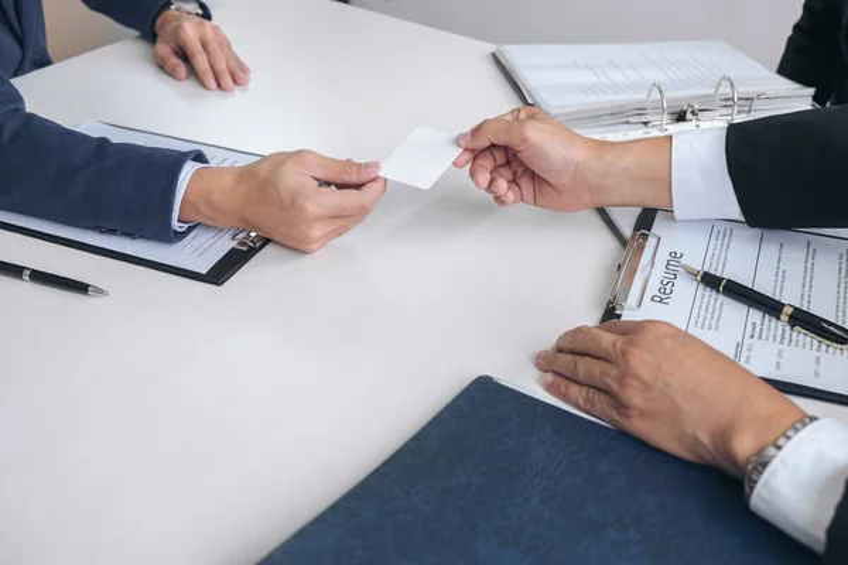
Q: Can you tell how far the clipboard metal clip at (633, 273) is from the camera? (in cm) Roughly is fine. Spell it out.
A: One hundred two centimetres
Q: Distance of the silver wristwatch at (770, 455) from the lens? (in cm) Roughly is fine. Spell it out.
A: Eighty-five centimetres
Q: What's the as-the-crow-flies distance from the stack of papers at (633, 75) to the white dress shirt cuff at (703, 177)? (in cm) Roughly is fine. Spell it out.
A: Twenty-eight centimetres
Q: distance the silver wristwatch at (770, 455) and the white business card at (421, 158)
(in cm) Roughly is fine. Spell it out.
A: Forty-one centimetres
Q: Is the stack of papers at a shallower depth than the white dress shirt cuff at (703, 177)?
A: No
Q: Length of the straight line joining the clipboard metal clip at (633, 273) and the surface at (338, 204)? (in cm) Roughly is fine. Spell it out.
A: Twenty-five centimetres
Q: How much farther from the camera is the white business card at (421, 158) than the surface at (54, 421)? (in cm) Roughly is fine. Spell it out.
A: Nineteen centimetres
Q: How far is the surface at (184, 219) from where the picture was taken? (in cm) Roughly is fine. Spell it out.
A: One hundred eight centimetres
